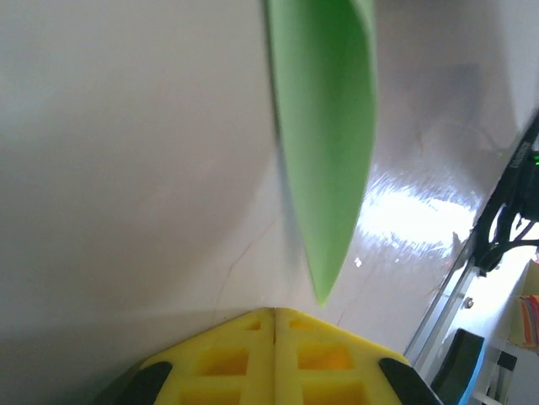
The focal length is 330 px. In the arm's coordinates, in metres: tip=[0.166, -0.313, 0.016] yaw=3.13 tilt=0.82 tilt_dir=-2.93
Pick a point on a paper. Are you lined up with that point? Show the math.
Paper: at (324, 152)
Where the gripper would land if it went straight down: (271, 322)
Offset right in the picture ≈ 0.015 m
Offset up in the picture ≈ 0.047 m
Picture right, in the arm's axes = (cos(yaw), sin(yaw)) = (cos(3.13), sin(3.13)) = (-1.000, 0.012)
Picture up, in the arm's axes = (-sin(yaw), cos(yaw)) = (-0.012, -1.000)
Move = offset right × picture right + offset up × picture up = 0.015 × (-1.000, 0.012) + 0.047 × (-0.012, -1.000) = (-0.016, -0.047) m
New position = tip + move = (0.166, -0.313) + (-0.016, -0.047) = (0.150, -0.360) m
Distance to move = √((-0.016)² + (-0.047)²) = 0.050 m
Lined up (within 0.02 m)? 0.050 ≥ 0.02, so no
